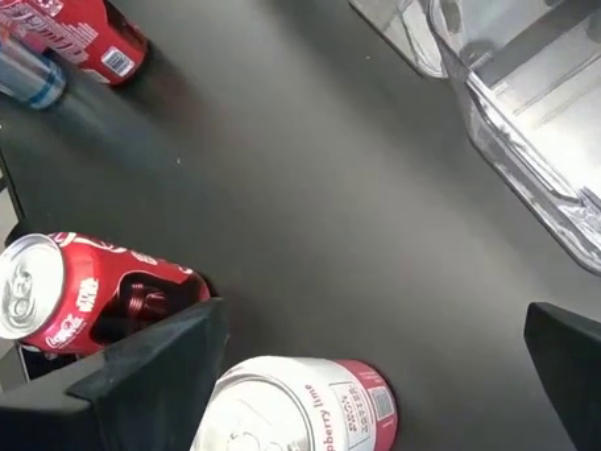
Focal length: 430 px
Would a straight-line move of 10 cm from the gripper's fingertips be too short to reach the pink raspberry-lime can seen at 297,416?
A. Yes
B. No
B.
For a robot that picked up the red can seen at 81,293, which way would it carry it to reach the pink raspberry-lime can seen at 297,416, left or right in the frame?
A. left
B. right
B.
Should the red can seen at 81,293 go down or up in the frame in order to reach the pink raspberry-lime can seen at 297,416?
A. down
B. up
A.
